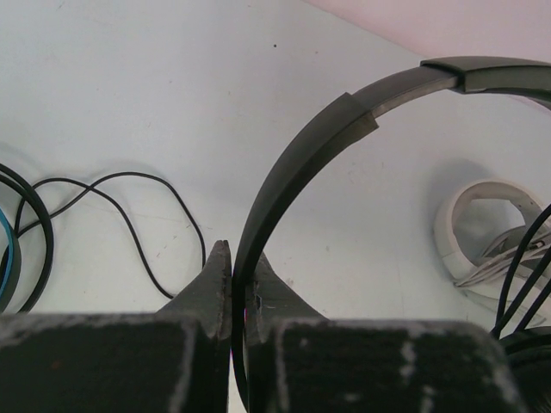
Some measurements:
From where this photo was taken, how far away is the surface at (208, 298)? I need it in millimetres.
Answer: 88 mm.
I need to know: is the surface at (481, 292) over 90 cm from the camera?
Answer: No.
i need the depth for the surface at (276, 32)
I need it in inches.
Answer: 21.3 in.
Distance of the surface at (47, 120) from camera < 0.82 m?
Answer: Yes.
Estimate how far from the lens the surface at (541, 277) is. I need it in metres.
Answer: 0.496 m.
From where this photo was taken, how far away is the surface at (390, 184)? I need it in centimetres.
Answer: 55.3 cm.
